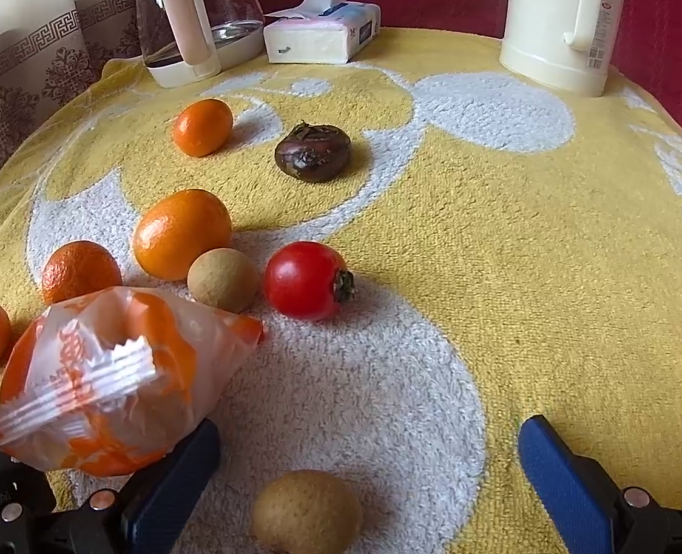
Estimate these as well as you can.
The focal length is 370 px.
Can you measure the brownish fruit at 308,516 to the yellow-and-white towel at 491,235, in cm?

The vector from the brownish fruit at 308,516 to the yellow-and-white towel at 491,235 has a length of 13.8 cm.

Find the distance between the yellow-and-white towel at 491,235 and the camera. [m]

The yellow-and-white towel at 491,235 appears at a camera distance of 0.161 m.

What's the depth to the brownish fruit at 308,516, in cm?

In this image, the depth of the brownish fruit at 308,516 is roughly 7.6 cm.

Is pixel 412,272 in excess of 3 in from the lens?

yep

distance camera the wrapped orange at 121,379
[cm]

In camera coordinates, the wrapped orange at 121,379 has a depth of 7.5 cm.

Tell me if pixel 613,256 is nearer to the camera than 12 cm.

nope

